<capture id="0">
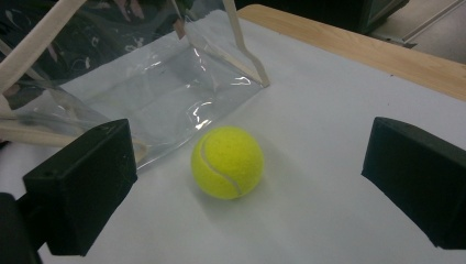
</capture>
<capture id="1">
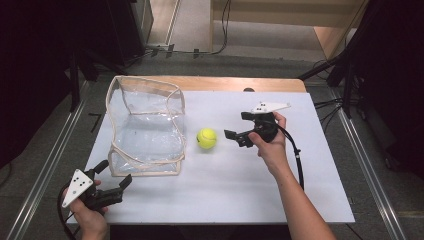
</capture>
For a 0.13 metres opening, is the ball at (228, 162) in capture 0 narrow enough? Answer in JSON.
{"estimate": true}
